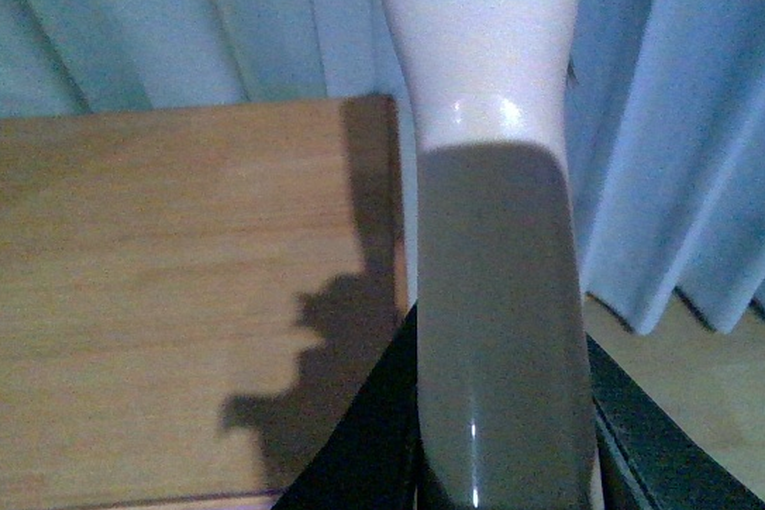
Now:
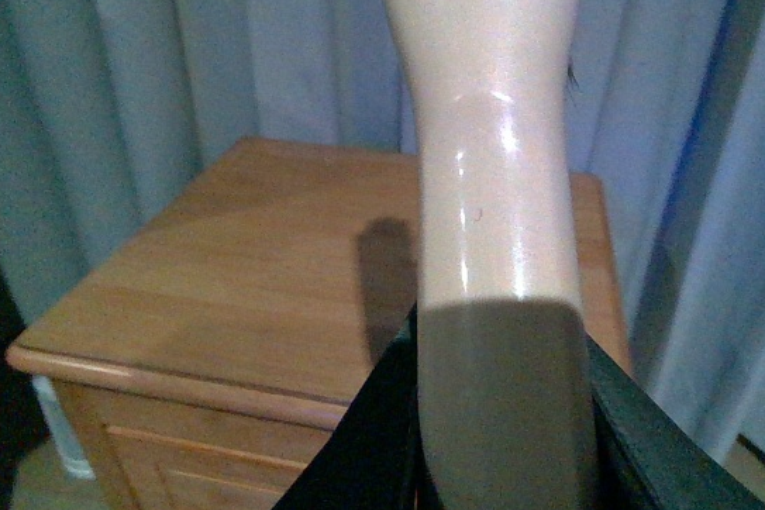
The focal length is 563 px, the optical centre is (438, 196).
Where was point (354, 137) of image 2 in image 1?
hidden
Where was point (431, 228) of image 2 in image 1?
moved
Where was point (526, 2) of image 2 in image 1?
moved
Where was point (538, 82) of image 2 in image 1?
moved
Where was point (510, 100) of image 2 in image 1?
moved
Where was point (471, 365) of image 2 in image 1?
moved
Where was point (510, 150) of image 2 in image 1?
moved
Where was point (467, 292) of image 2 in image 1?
moved
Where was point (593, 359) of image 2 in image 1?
on the gripper
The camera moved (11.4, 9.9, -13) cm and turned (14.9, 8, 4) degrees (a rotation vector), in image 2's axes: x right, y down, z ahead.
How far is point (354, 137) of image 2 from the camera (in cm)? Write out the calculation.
Same point in image 1: hidden, so can't triangulate
Estimated depth ≈ 73.1 cm
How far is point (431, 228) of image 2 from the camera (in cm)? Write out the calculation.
Same point in image 1: it moved, so can't triangulate
Estimated depth ≈ 8.1 cm
